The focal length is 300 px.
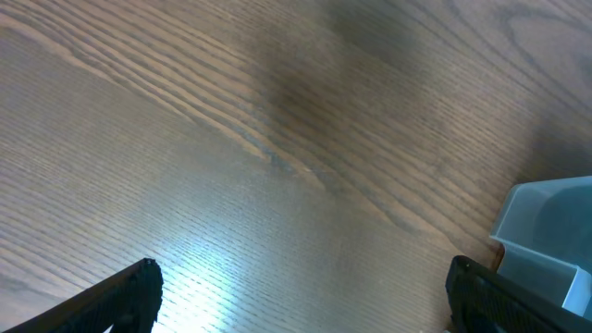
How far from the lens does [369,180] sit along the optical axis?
295mm

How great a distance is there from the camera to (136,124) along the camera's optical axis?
27.4 centimetres

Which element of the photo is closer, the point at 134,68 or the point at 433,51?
the point at 134,68

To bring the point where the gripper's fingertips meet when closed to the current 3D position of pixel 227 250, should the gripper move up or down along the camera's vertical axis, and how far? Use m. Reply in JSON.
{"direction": "down", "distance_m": 0.043}

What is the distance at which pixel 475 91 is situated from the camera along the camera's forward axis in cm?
31.1

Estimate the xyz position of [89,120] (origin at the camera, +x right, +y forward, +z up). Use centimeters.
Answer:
(-19.0, 27.0, 4.2)

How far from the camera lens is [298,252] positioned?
0.285 m

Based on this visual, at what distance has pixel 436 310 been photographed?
29.7 cm

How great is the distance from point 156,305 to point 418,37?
0.324 meters

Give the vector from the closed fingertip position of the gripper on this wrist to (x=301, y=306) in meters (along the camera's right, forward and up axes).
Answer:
(0.003, 0.188, -0.098)

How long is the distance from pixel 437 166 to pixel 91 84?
1.113 feet

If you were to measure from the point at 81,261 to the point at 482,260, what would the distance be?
0.383 metres

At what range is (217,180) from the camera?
28.0 cm

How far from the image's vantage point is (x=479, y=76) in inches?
12.31

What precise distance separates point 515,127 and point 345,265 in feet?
0.758

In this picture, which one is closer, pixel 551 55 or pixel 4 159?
pixel 4 159

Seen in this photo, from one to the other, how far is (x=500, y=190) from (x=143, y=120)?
1.184 ft

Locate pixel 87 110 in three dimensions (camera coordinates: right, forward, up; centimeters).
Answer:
(-19.2, 27.0, 5.2)

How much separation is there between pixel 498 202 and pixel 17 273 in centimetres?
45.8

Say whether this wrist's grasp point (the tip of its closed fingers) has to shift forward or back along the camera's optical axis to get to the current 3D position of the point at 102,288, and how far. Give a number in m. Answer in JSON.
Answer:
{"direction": "back", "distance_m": 0.023}

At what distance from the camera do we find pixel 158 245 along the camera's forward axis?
0.272 meters

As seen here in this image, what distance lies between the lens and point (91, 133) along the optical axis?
0.269 metres

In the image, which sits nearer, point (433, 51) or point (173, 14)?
point (173, 14)

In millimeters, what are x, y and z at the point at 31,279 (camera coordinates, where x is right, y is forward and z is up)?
(-233, 259, -98)

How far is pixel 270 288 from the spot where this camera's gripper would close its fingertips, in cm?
20.4
